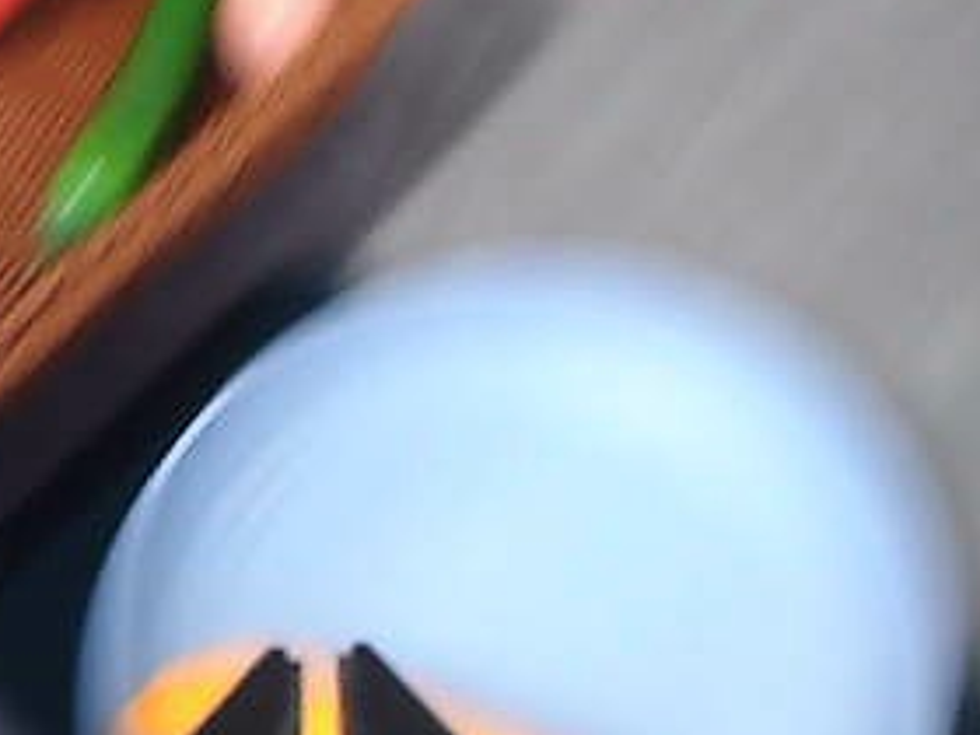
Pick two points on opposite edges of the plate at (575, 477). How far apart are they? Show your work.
Physical span ≈ 19.4 cm
Edges: (156, 473), (953, 703)
Span in pixels = √((953 − 156)² + (703 − 473)²) = 830 px
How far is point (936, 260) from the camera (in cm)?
46.3
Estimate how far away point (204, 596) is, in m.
0.402
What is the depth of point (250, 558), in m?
0.412
